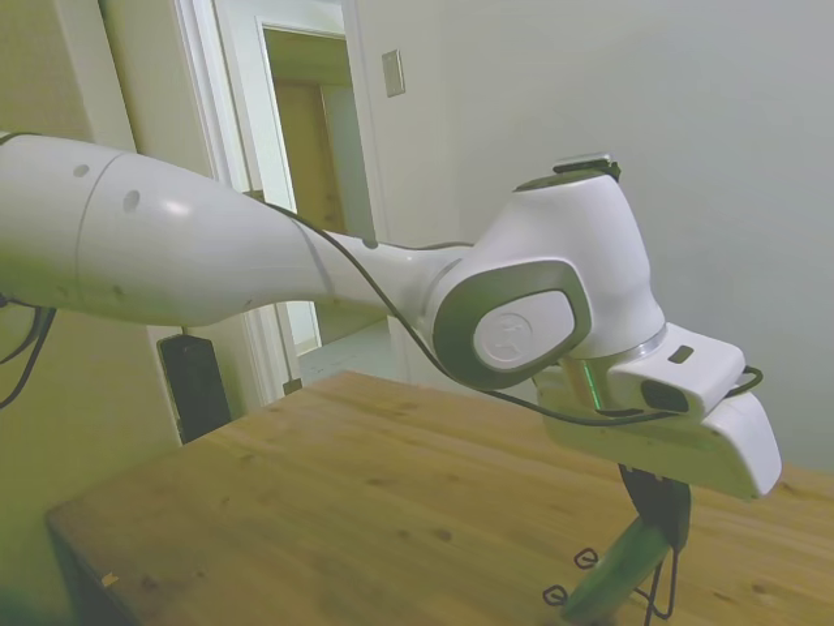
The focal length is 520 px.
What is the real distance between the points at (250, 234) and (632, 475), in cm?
37.4
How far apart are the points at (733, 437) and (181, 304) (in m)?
0.363
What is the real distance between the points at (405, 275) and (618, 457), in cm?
24.2
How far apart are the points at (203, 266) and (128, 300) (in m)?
0.047
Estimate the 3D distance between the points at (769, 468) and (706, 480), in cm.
4.3
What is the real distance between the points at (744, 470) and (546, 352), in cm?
15.4
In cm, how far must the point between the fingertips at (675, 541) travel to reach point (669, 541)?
1.6
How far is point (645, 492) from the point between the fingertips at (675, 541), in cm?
6.4
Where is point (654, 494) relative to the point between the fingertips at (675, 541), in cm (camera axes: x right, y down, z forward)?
-3.0, -5.1, -2.5
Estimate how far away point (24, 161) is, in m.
0.296
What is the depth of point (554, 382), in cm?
46.7
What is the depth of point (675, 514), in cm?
43.5
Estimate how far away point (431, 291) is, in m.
0.373
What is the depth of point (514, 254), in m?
0.350
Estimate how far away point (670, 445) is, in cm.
39.2
